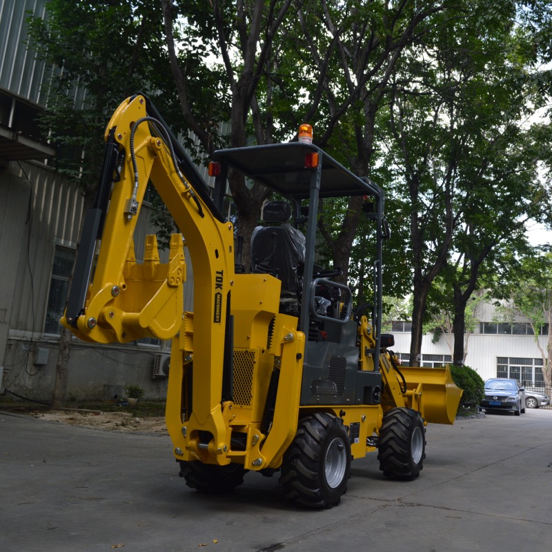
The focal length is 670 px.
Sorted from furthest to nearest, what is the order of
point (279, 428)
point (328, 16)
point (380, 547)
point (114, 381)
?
1. point (114, 381)
2. point (328, 16)
3. point (279, 428)
4. point (380, 547)

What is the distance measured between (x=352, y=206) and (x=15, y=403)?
8574 mm

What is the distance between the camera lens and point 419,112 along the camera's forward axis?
68.3 ft

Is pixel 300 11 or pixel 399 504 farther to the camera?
pixel 300 11

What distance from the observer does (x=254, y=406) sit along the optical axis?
6258mm

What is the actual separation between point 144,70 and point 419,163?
950 centimetres

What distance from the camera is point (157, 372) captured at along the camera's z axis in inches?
786

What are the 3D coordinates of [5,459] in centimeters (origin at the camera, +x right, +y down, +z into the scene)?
(-343, 233, 856)

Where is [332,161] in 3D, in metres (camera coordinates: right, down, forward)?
(0.61, -1.24, 7.29)

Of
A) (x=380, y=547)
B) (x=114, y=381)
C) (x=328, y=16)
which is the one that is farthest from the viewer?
(x=114, y=381)

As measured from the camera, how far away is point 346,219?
15148 mm

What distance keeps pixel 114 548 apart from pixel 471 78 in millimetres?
16273

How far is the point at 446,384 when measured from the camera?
9906 millimetres

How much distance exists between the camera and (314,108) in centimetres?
1298

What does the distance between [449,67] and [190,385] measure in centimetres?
1355

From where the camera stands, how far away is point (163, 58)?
576 inches

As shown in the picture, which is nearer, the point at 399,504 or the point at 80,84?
the point at 399,504

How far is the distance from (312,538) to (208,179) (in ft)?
58.1

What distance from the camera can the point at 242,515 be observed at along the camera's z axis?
19.6 ft

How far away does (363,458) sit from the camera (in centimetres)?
1060

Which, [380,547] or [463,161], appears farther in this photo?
[463,161]

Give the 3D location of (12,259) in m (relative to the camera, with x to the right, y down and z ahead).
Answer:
(-6.04, -0.39, 15.45)

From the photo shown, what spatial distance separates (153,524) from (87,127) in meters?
10.3
